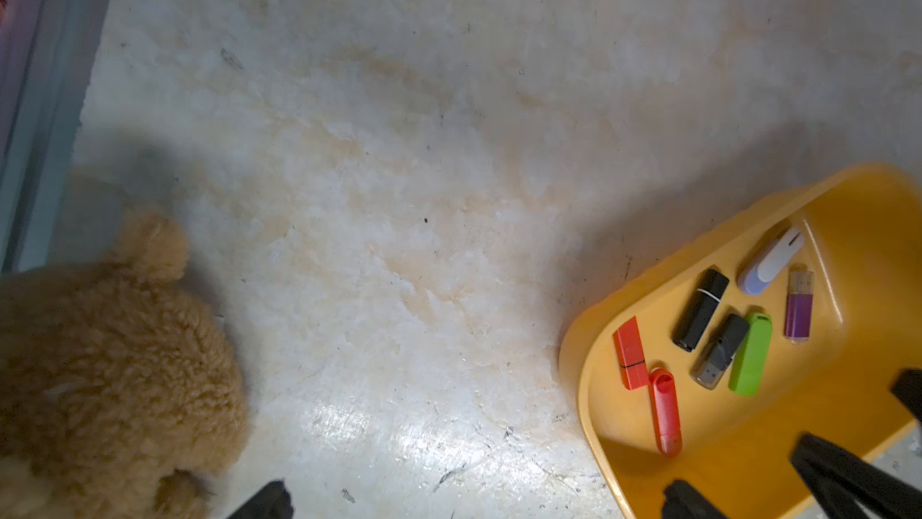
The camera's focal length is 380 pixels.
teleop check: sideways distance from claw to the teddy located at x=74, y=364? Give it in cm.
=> Something like 16.4 cm to the left.
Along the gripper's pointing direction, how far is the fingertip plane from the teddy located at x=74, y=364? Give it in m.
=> 0.059 m along the approach axis.
